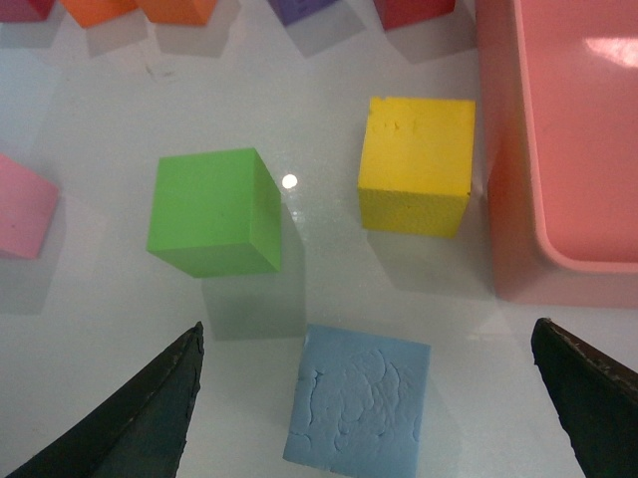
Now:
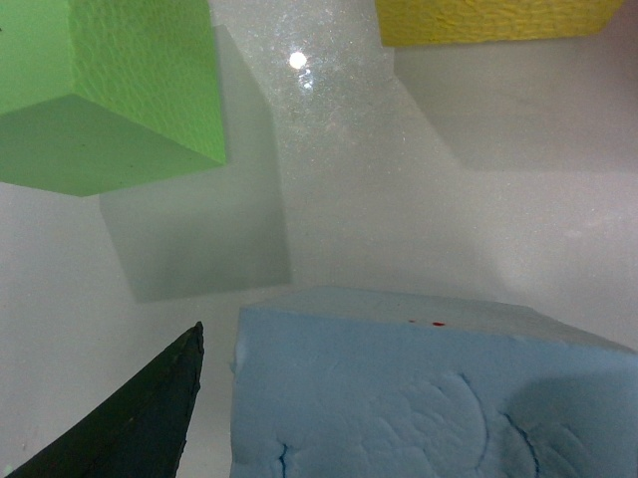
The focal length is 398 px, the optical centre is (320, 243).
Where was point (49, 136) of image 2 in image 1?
[223, 251]
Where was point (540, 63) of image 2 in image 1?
[431, 246]
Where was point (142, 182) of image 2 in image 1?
[232, 275]
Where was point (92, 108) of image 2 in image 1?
[251, 245]
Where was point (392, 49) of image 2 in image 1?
[366, 229]
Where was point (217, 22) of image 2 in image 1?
[282, 202]
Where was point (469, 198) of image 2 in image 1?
[396, 302]
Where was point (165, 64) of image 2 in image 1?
[270, 226]
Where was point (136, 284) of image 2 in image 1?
[215, 330]
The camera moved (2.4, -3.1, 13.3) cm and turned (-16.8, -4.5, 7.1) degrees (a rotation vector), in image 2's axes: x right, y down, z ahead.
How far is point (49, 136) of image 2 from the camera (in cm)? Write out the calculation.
Same point in image 1: (223, 251)
Lens distortion: small
Without the rotation = (223, 251) rotated by (16.8, 4.5, -7.1) degrees = (247, 143)
Parallax in x = 247 - 49 = 198 px
Pixels from centre = 247 - 320 = -73 px
Depth = (focal length × move right - pixels from centre × move ahead) / parallax = (398 × 2.4 - (-73) × 13.3) / 198 = (955.2 - (-970.9)) / 198 = 1926.1 / 198 = 9.7 cm
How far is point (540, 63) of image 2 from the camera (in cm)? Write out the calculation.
Same point in image 1: (431, 246)
Lens distortion: small
Without the rotation = (431, 246) rotated by (16.8, 4.5, -7.1) degrees = (464, 108)
Parallax in x = 464 - 540 = -76 px
Pixels from centre = 464 - 320 = 144 px
Depth = (focal length × move right - pixels from centre × move ahead) / parallax = (398 × 2.4 - 144 × 13.3) / (-76) = (955.2 - 1915.2) / (-76) = -960 / (-76) = 12.6 cm
